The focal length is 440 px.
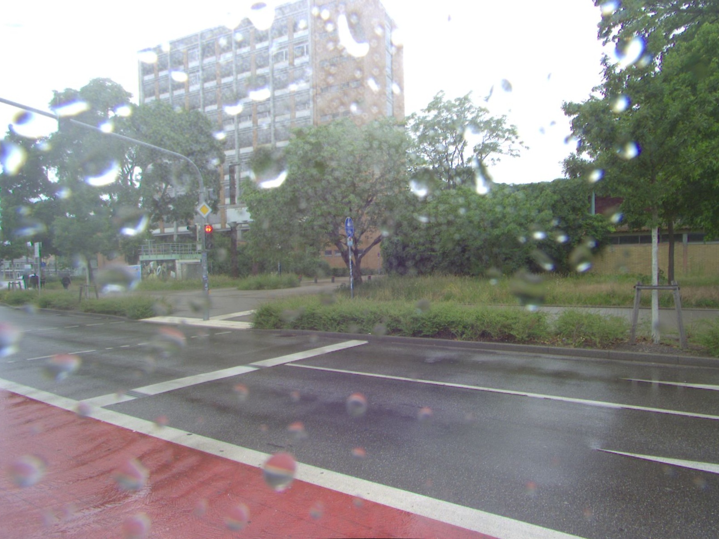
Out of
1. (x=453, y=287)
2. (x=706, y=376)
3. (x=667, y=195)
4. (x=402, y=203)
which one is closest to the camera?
(x=706, y=376)

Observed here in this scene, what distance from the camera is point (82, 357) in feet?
28.1

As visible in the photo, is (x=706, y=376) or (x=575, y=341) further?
(x=575, y=341)

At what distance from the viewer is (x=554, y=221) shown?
83.2ft

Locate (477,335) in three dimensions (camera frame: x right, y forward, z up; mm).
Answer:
(2523, 9338, -1360)

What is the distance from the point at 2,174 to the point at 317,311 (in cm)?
4889

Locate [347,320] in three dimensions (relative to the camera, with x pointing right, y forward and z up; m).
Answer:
(-0.31, 11.32, -1.27)

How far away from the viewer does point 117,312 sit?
1813cm

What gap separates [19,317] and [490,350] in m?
18.4

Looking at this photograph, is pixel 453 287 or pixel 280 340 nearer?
pixel 280 340

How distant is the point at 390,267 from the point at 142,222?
85.1ft

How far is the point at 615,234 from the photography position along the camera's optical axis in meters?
24.8

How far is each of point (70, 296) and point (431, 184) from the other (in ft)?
58.5

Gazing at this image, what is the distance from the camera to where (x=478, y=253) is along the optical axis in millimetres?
25356

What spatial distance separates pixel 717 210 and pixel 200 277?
32.5 metres

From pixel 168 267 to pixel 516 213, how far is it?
28.2 metres

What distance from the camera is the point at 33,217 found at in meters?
40.9

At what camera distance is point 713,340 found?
716 centimetres

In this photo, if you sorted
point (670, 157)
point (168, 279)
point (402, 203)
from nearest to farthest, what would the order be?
1. point (670, 157)
2. point (402, 203)
3. point (168, 279)

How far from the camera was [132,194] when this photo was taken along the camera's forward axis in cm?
4207

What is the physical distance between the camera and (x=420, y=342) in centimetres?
955

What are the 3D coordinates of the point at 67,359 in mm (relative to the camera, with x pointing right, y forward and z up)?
(-5503, 8422, -1627)

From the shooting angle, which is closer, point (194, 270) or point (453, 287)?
point (453, 287)
